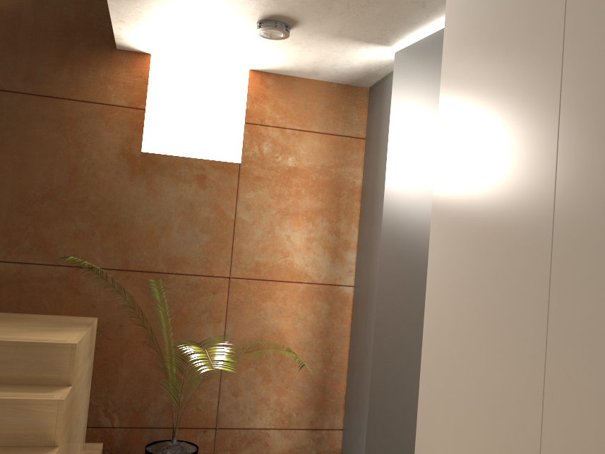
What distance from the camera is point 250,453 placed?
3.89 m

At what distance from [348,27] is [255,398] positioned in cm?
227

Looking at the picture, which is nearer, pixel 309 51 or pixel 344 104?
pixel 309 51

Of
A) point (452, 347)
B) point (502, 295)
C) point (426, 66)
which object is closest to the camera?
point (502, 295)

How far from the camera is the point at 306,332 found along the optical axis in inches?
157

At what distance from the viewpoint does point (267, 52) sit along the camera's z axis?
3.59 m

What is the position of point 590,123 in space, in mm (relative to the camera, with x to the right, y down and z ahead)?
(738, -264, 1578)

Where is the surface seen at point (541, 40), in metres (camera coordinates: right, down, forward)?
(0.71, -0.55, 1.82)

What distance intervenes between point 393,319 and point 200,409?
4.78 ft

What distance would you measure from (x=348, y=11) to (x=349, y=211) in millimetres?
1489

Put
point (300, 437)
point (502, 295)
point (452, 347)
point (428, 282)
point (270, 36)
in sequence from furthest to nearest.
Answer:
point (300, 437)
point (270, 36)
point (428, 282)
point (452, 347)
point (502, 295)

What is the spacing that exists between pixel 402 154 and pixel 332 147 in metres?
0.99

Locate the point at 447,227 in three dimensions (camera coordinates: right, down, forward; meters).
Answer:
(0.54, 0.00, 2.32)

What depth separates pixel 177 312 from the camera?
3.81 m

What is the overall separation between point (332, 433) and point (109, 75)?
261 centimetres

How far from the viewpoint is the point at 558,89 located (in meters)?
1.72

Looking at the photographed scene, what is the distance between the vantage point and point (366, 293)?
150 inches

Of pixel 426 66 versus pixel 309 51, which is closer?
pixel 426 66

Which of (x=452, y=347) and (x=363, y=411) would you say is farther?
(x=363, y=411)

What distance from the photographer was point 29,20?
367 centimetres

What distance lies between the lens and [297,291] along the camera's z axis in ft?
13.1

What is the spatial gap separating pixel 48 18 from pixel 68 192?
1.02 metres

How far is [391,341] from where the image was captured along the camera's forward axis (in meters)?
3.07
